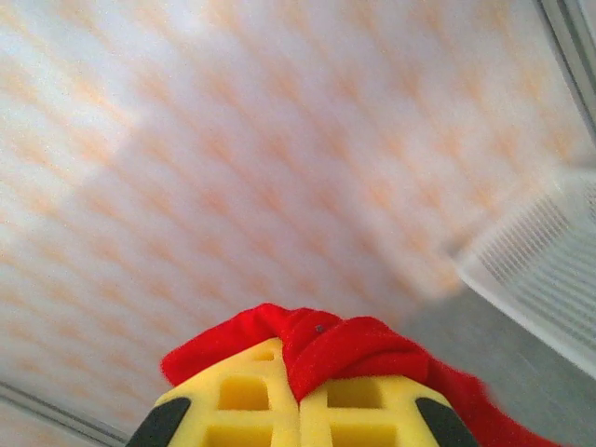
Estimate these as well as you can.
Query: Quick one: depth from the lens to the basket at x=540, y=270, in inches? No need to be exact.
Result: 25 in
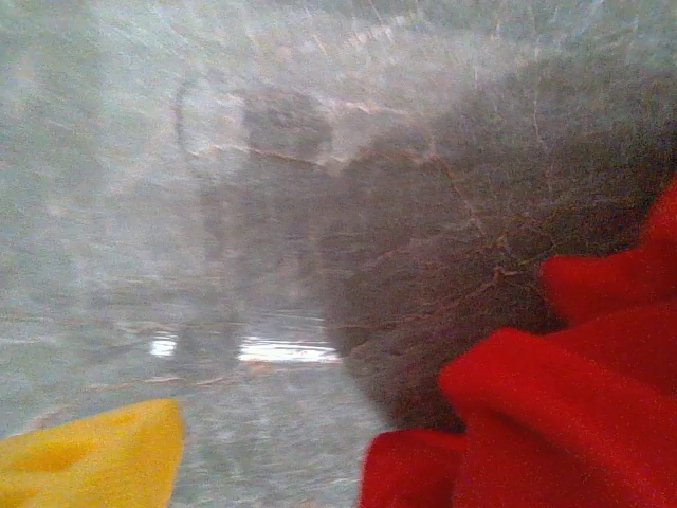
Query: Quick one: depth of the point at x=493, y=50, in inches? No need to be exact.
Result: 7 in
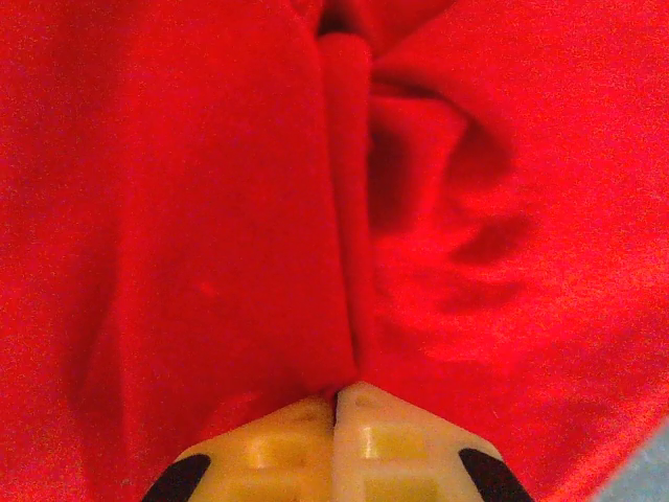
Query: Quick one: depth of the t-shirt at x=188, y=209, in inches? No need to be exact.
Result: 4 in
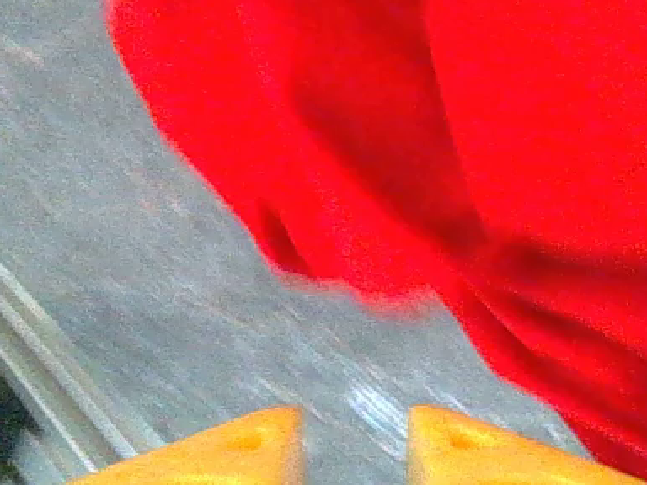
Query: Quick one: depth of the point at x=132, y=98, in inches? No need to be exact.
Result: 14 in
